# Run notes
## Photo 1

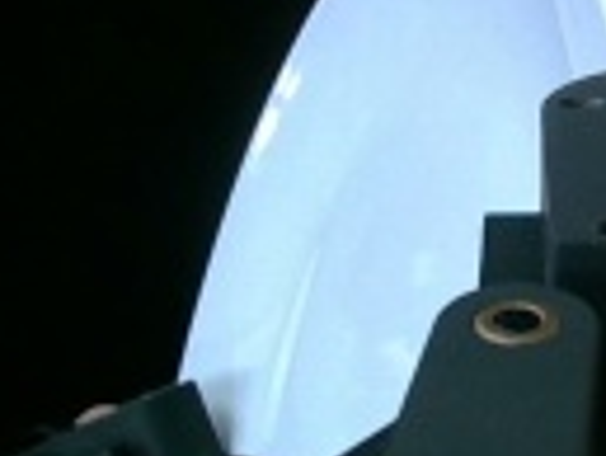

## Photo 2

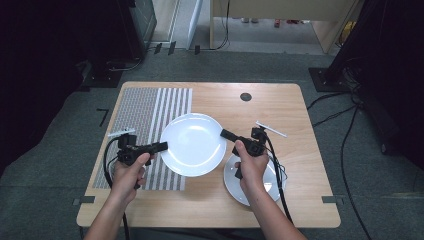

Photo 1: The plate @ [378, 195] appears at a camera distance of 9 inches.
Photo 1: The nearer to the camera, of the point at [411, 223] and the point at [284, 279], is the point at [411, 223].
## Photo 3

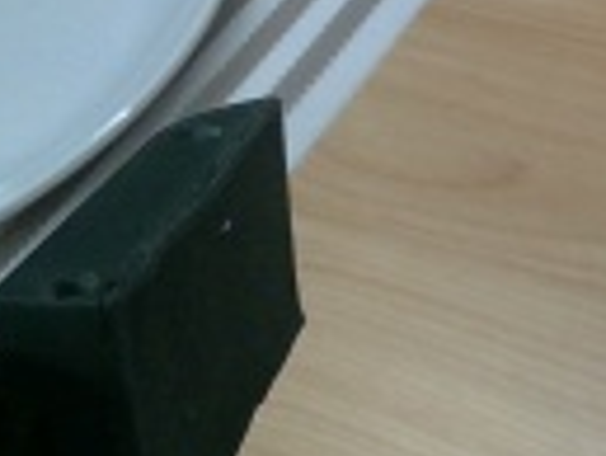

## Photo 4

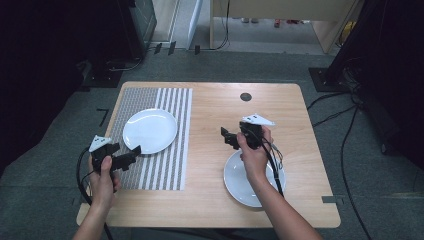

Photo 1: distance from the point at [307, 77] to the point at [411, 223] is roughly 2 inches
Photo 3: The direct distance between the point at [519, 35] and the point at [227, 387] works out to 8 inches.
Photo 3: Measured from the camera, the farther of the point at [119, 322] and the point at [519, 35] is the point at [519, 35].
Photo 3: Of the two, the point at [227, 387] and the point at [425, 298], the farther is the point at [425, 298].
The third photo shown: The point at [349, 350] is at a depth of 10 inches.
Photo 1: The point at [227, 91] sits 49 inches from the camera.
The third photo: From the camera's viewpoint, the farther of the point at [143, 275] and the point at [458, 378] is the point at [458, 378].
